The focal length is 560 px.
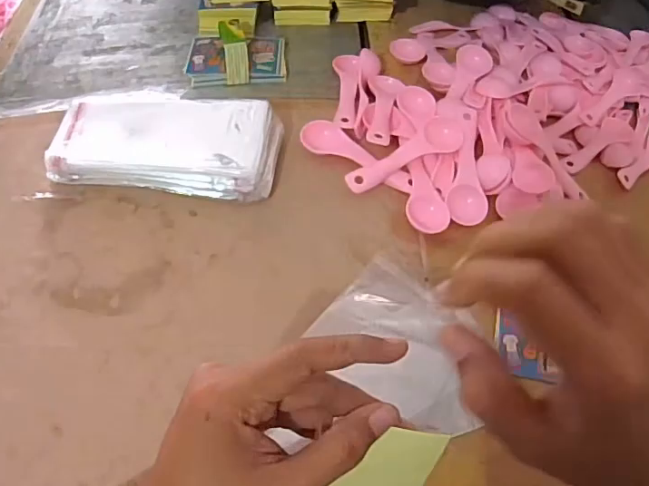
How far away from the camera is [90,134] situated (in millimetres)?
440

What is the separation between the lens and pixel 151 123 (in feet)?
1.465

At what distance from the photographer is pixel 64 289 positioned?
396mm

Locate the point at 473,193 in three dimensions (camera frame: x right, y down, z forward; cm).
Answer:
(12.2, -4.3, 44.9)

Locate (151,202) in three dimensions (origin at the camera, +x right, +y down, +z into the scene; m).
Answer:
(-0.140, -0.035, 0.443)

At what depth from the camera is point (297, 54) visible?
0.563 metres

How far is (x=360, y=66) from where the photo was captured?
53.1 centimetres

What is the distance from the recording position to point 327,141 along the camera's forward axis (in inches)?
18.68

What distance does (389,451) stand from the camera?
267 mm

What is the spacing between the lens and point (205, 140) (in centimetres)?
43.6

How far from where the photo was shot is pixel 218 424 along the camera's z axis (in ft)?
0.734

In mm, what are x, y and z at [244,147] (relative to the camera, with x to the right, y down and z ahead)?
(-62, -76, 435)
